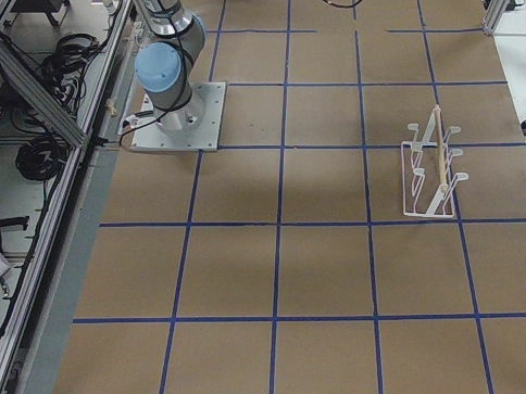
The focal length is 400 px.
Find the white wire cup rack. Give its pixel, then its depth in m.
(428, 181), 1.117 m
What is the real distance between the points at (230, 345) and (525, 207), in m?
0.83
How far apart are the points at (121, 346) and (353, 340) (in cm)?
53.2
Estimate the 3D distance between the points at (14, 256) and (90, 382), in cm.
113.7
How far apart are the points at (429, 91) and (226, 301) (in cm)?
86.2
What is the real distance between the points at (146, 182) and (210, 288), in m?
0.36
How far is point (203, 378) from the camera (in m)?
0.88
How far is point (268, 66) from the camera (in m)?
1.34
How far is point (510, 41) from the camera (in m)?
1.50
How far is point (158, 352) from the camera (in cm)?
90.9
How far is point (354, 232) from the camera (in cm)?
104.8
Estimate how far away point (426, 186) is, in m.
1.11
